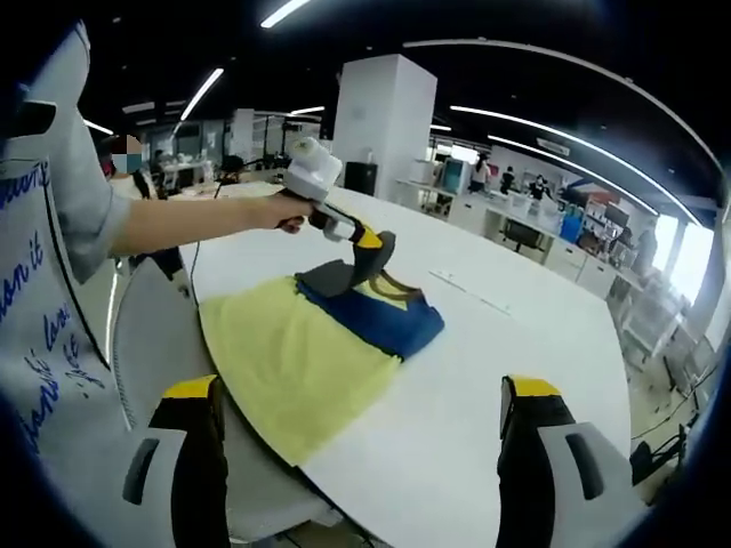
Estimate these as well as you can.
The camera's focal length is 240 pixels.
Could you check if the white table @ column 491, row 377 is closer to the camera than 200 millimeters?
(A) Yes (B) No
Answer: B
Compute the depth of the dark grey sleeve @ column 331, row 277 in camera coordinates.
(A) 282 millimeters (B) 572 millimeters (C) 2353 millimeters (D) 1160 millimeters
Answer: B
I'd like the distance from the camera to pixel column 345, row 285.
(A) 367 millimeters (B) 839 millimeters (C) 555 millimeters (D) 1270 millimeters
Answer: C
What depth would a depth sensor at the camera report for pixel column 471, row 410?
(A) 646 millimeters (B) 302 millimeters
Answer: B
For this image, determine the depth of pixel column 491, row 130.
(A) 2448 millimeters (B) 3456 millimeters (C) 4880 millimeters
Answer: C
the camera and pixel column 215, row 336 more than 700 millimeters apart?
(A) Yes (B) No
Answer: B
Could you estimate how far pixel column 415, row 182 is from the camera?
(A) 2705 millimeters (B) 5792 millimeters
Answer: A
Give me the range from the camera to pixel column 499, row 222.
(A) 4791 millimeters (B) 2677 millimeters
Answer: B
